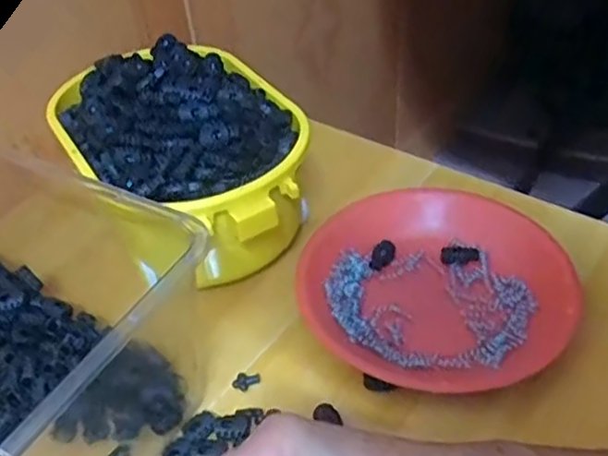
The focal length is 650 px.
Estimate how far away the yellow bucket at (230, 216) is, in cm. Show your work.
Edge pixels: (88, 67), (282, 253)
Real size: about 21.6 cm
Apparent size = sqrt((282 - 88)^2 + (253 - 67)^2) = 269 px
Depth = focal length * real size / apparent size = 650 * 21.6 / 269 = 52.2 cm
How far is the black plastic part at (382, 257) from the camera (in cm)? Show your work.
Edge pixels: (382, 240), (382, 269)
Real size: about 2.3 cm
Apparent size = 269 - 240 = 29 px
Depth = focal length * real size / apparent size = 650 * 2.3 / 29 = 51.6 cm
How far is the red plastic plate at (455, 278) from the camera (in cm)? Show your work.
Edge pixels: (296, 290), (581, 290)
Real size: about 21.1 cm
Apparent size = 581 - 296 = 285 px
Depth = focal length * real size / apparent size = 650 * 21.1 / 285 = 48.1 cm
